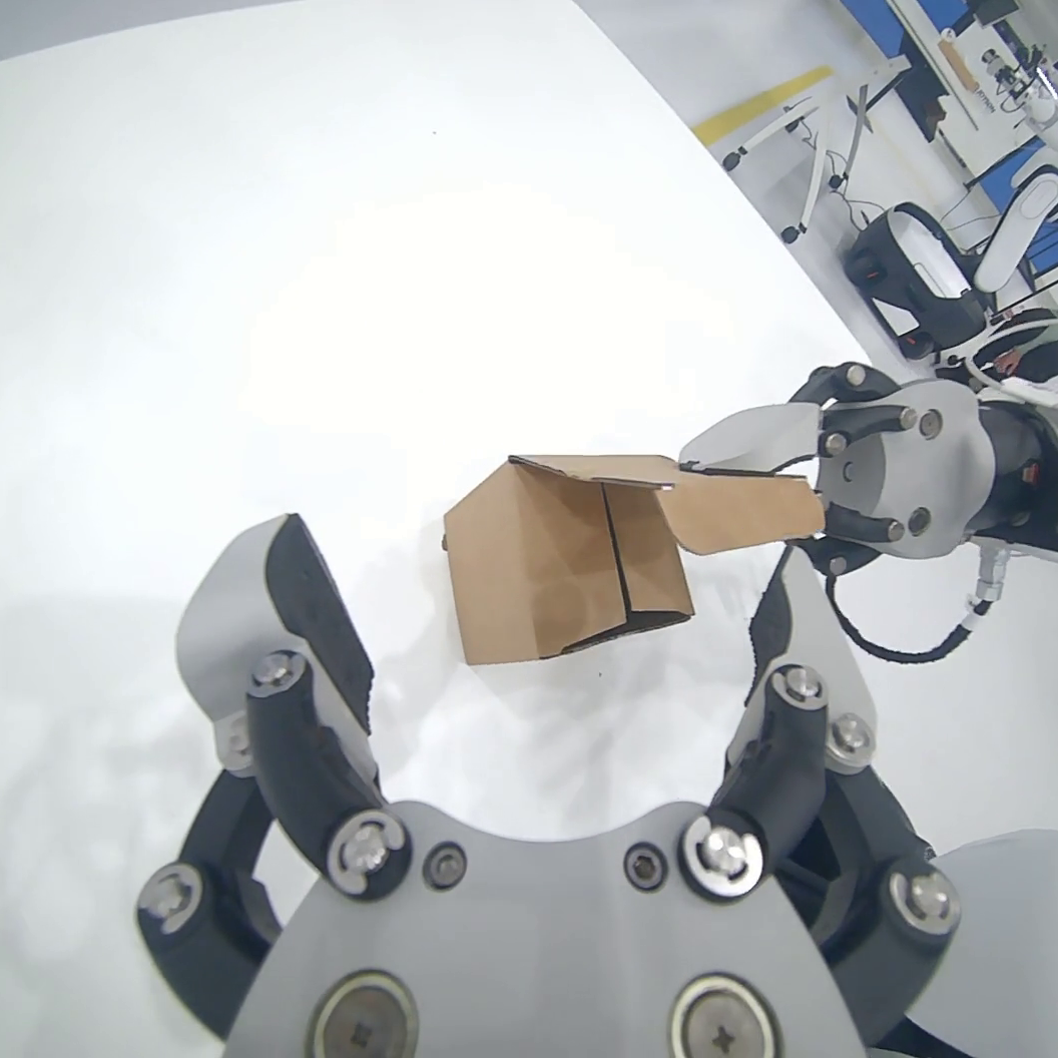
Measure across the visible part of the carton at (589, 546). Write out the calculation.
Real size ≈ 16.1 cm
Endpoints: (450, 572), (820, 503)
Size in pixels = √((820 - 450)² + (572 - 503)²) = 376 px
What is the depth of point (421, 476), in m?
0.259
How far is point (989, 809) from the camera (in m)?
1.631
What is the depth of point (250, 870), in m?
0.075
